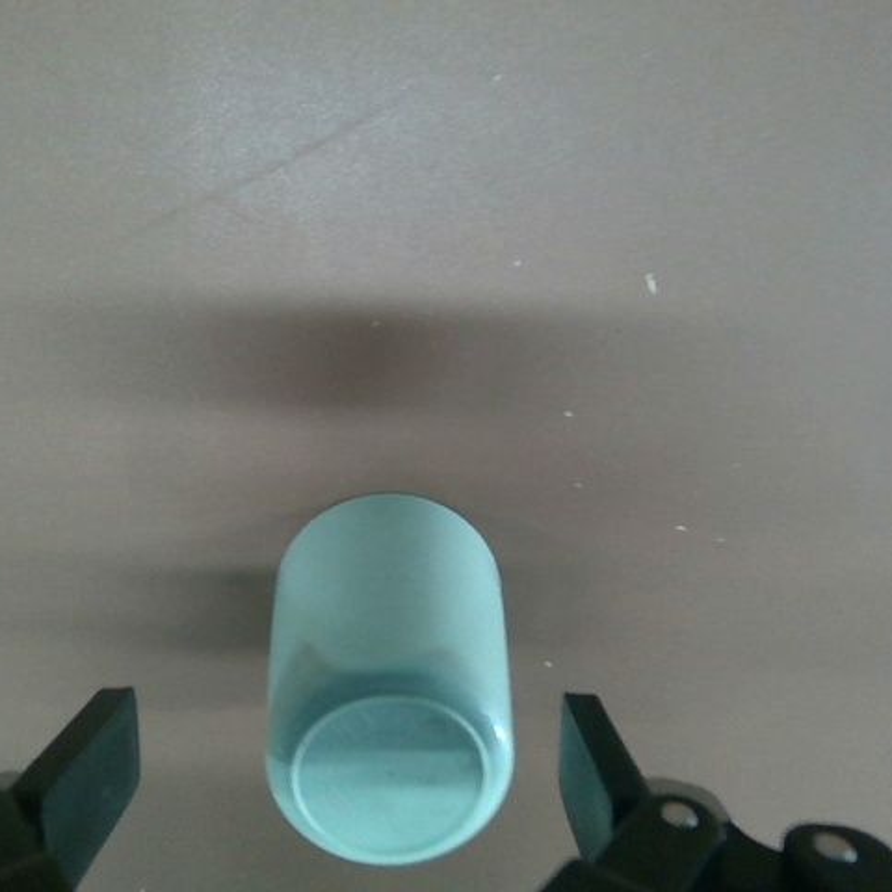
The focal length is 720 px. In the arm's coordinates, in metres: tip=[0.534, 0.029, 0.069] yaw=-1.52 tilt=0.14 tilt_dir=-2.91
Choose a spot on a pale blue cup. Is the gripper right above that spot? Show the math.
Pale blue cup: at (389, 682)
Where the gripper would land: (356, 710)
Offset right in the image ≈ 0.008 m
Offset up in the image ≈ 0.014 m
Image right, in the arm's axes = (cos(yaw), sin(yaw)) = (cos(-1.52), sin(-1.52)) = (0.051, -0.999)
Image up, in the arm's axes = (-sin(yaw), cos(yaw)) = (0.999, 0.051)
Move = offset right * image right + offset up * image up = 0.008 * (0.051, -0.999) + 0.014 * (0.999, 0.051) = (0.014, -0.007) m
Target = tip + move = (0.534, 0.029) + (0.014, -0.007) = (0.548, 0.022) m
Distance to move = sqrt(0.014^2 + (-0.007)^2) = 0.016 m
Lined up (within 0.02 m)? 0.016 < 0.02, so yes
